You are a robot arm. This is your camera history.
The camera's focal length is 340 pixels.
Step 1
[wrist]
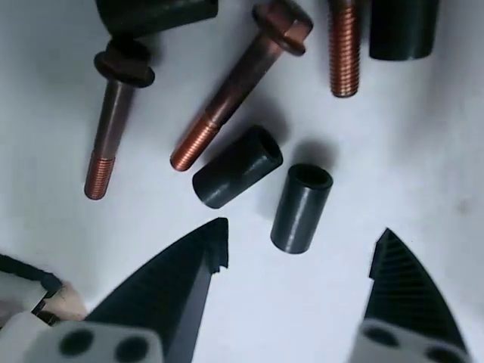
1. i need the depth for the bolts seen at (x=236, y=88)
11.6cm.
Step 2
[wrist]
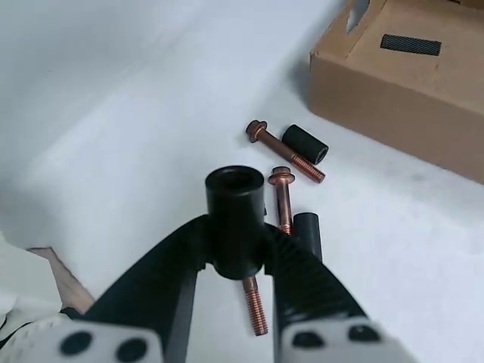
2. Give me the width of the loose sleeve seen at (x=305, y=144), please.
1.8cm.
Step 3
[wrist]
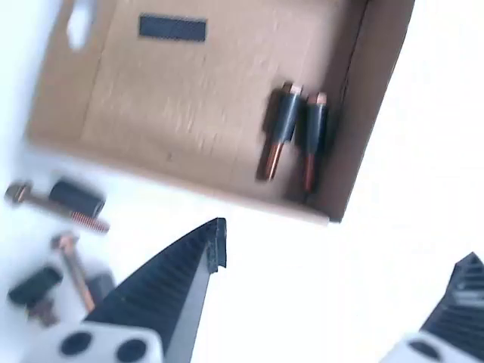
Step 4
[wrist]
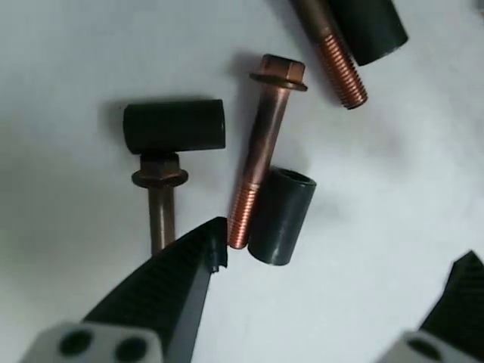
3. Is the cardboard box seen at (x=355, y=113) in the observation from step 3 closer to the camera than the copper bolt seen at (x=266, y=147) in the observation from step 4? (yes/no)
No.
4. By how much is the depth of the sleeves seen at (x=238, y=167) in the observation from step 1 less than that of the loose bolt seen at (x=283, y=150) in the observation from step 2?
14.8cm.
